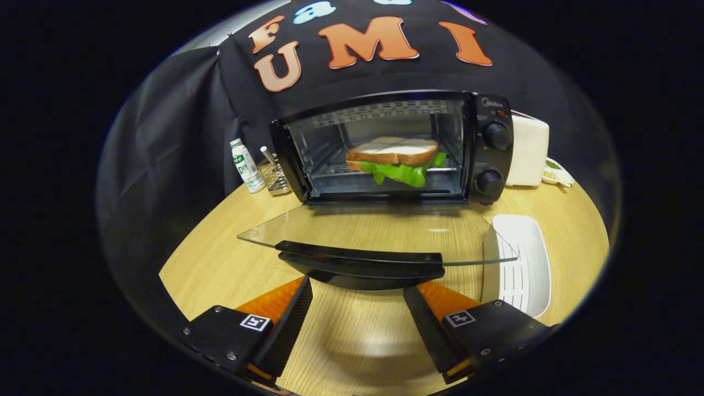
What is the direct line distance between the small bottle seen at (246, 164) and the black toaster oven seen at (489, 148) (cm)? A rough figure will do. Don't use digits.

Fifty-four centimetres.

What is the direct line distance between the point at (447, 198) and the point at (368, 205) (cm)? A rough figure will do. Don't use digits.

Twelve centimetres.

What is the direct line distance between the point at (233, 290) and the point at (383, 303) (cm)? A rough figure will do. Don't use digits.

Twenty-two centimetres.

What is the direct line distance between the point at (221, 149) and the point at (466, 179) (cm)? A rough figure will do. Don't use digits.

One hundred four centimetres.

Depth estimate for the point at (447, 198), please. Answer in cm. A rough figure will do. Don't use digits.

Twenty-three centimetres.

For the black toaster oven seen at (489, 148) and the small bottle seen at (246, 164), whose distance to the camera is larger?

The small bottle.

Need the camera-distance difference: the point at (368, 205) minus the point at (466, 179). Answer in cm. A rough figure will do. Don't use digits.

Seven centimetres.

